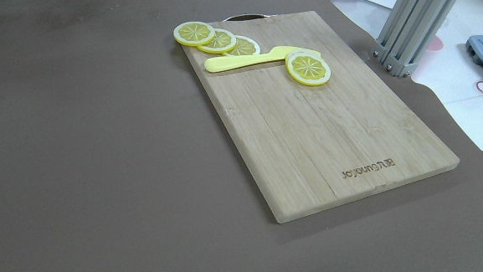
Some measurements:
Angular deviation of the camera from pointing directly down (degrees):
44
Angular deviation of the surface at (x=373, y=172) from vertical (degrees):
90
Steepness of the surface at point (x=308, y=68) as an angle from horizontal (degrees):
6
